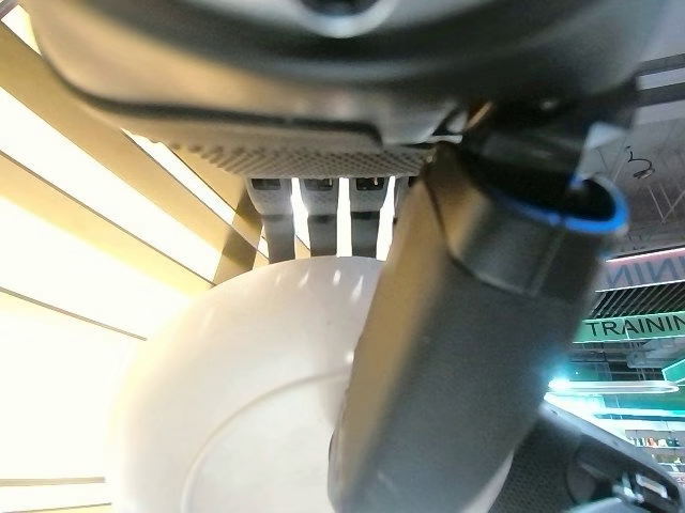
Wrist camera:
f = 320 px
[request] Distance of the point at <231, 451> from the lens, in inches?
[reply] The point at <231, 451> sits about 4.4 in away.
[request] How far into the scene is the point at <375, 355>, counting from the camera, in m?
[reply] I'd say 0.070 m.
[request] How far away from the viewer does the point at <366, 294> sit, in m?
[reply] Roughly 0.103 m.
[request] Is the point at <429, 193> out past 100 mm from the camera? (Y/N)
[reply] N
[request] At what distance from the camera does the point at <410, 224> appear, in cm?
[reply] Close to 6.2 cm.
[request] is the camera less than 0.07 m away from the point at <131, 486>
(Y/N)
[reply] N
